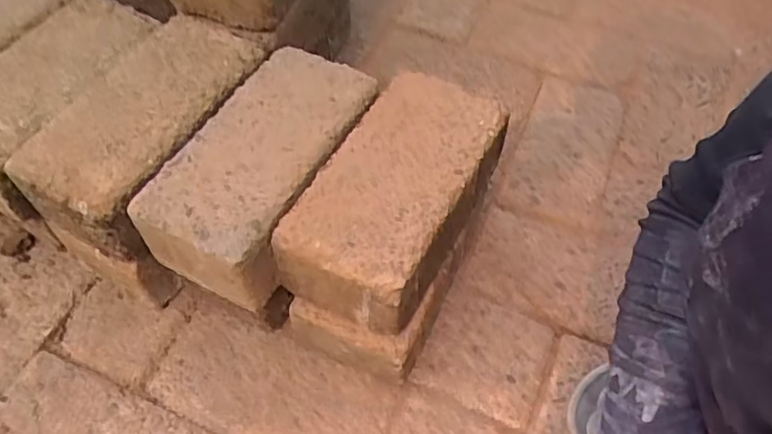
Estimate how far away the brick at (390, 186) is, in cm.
48.3
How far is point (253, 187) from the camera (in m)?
0.463
